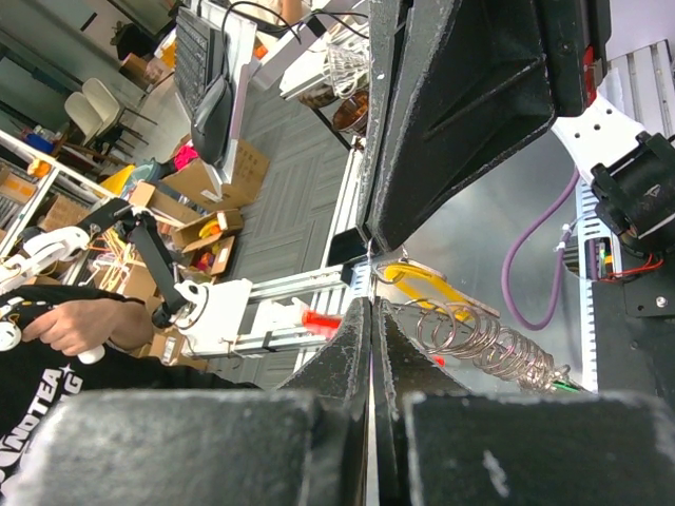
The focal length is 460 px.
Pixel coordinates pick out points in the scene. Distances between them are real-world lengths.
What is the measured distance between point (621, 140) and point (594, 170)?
0.115ft

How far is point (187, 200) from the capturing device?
318.4cm

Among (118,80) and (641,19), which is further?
(118,80)

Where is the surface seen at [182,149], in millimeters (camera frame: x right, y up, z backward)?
(-1003, 682, -3074)

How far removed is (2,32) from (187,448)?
5.67m

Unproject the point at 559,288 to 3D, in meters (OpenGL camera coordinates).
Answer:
(0.271, -0.043, -0.531)

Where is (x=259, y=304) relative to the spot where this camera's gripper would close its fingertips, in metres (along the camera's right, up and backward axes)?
(-0.165, -0.085, -0.786)

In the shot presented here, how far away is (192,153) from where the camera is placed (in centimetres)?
301.3

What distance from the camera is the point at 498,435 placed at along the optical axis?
0.102 feet

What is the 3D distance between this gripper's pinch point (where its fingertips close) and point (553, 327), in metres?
0.44

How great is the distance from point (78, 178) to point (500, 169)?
3335 millimetres

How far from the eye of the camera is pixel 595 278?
0.50m

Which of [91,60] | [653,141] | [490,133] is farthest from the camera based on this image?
[91,60]

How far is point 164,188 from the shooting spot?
318.6 centimetres

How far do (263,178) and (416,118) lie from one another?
3055mm

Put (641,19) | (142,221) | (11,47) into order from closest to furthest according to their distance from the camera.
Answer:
(641,19)
(142,221)
(11,47)

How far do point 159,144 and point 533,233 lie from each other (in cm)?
439.5

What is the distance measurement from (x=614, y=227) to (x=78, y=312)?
81.1cm

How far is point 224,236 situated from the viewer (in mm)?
2905

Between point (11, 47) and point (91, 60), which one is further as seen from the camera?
point (91, 60)

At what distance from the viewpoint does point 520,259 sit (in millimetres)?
587

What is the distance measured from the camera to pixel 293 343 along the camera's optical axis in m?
0.78

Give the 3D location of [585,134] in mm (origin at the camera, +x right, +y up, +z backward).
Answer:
(237, 113, -412)

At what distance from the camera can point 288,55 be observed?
2.179 feet

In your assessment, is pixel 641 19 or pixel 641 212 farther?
pixel 641 19

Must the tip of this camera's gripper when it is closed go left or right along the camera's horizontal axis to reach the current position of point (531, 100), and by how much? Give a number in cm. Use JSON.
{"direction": "right", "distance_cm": 5.6}

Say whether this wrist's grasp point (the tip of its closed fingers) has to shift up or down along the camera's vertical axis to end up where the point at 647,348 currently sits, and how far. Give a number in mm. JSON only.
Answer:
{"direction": "down", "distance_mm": 80}
